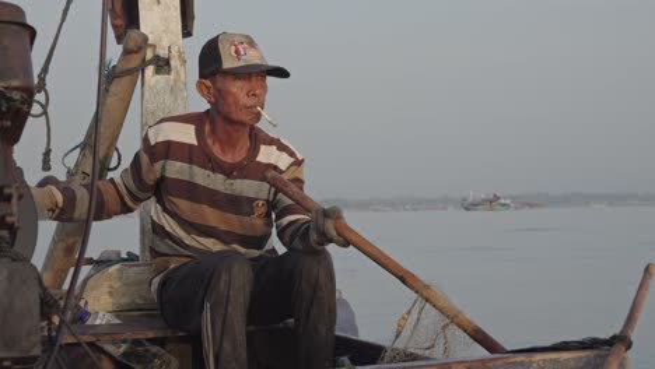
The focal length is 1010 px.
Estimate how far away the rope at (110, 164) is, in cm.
491.4
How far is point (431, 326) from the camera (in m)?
3.160
